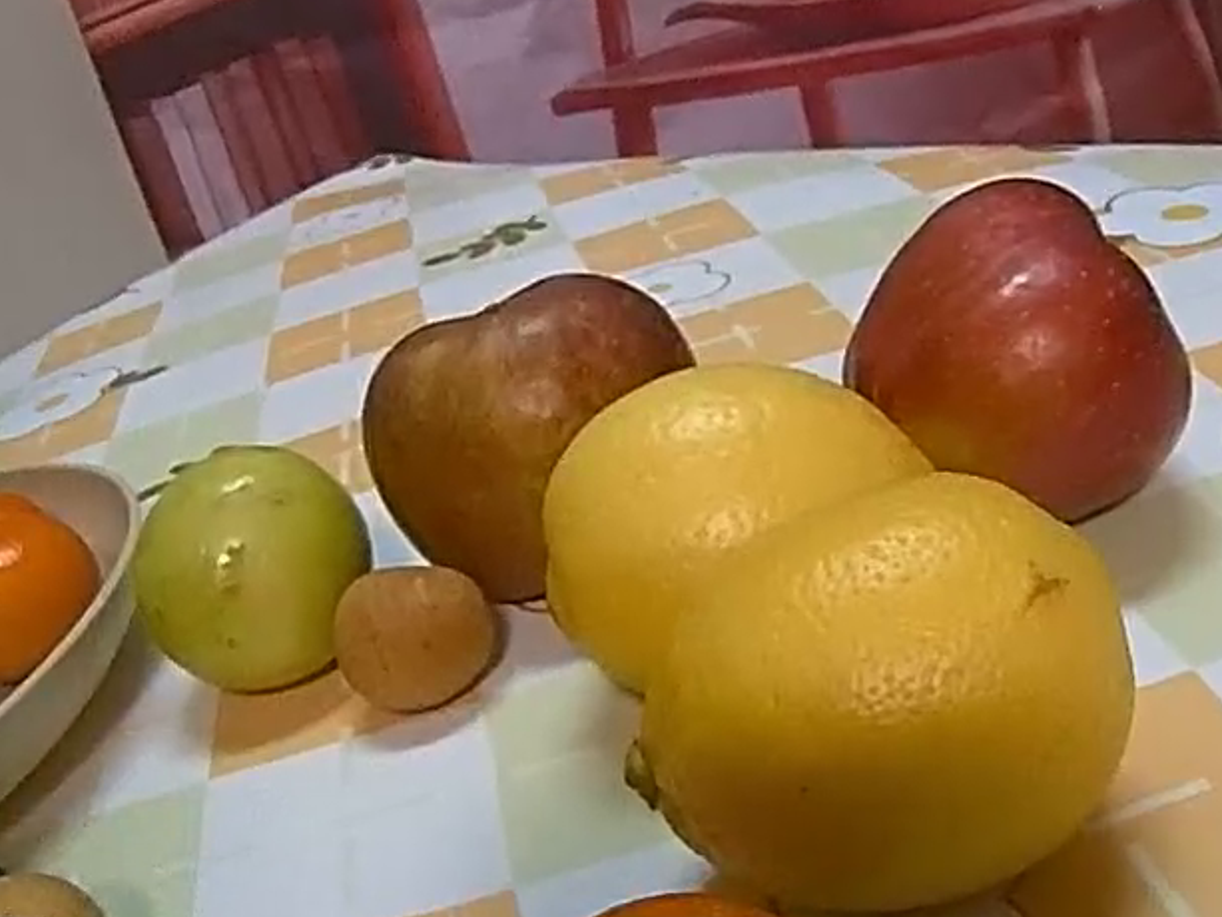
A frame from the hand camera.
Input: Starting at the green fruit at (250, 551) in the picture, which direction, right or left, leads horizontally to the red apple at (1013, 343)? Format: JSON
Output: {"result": "right"}
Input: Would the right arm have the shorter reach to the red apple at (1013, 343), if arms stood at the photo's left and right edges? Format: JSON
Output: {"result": "yes"}
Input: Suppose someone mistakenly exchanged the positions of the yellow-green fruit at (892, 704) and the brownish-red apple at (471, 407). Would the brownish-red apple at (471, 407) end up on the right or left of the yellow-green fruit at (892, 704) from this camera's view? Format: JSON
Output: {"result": "right"}
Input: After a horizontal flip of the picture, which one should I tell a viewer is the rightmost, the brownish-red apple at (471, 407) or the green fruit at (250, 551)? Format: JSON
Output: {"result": "the green fruit"}
